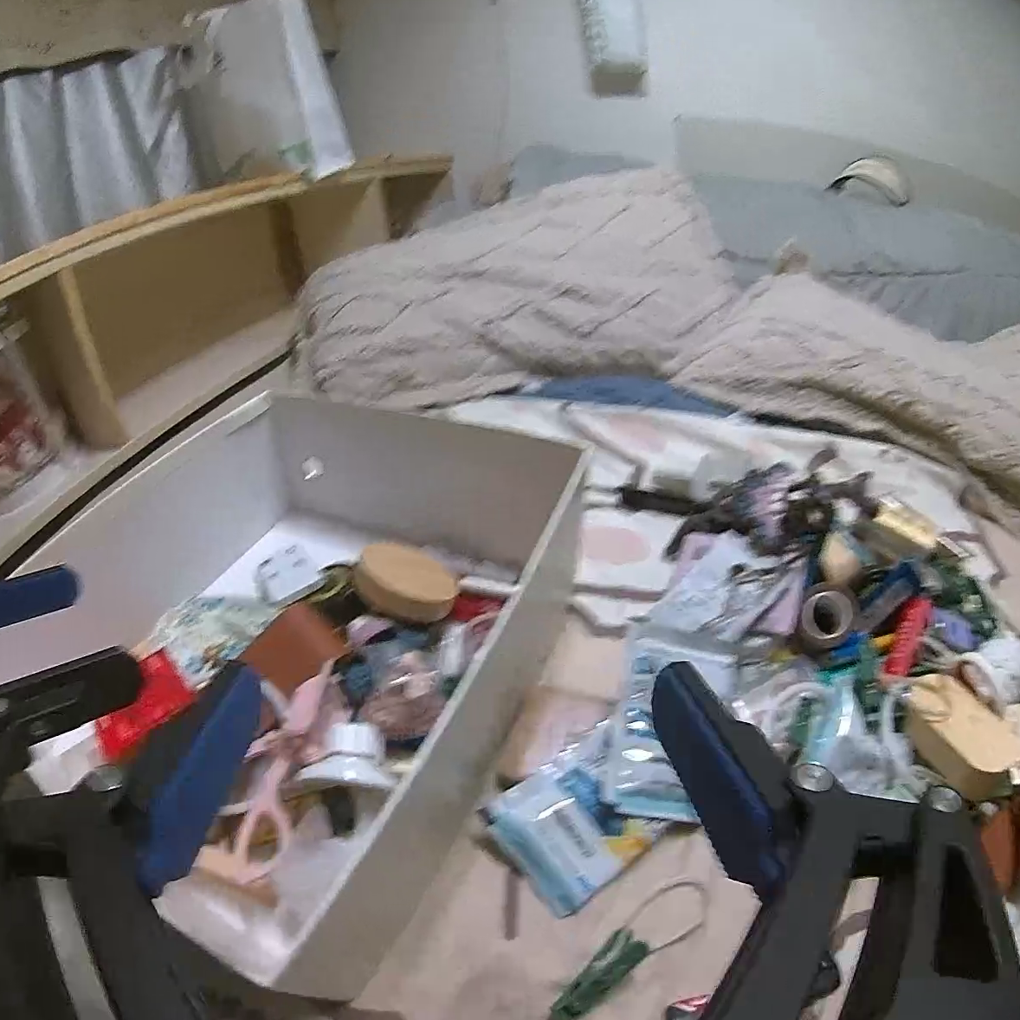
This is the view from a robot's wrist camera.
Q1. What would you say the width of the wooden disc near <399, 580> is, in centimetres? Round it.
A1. 6

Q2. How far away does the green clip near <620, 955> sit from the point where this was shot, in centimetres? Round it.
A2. 16

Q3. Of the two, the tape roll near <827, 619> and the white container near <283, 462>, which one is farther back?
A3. white container

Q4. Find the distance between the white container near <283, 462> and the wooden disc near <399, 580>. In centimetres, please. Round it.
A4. 19

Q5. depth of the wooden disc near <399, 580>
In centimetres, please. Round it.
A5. 32

